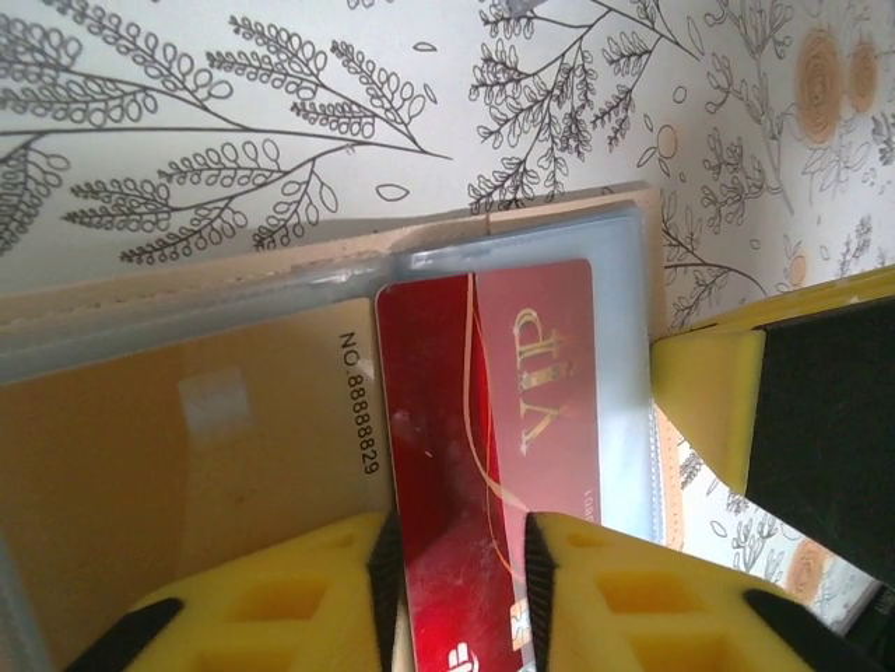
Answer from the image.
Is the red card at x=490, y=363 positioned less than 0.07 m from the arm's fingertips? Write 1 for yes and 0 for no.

1

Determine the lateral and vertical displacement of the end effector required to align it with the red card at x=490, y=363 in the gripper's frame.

right: 0.005 m / up: 0.022 m

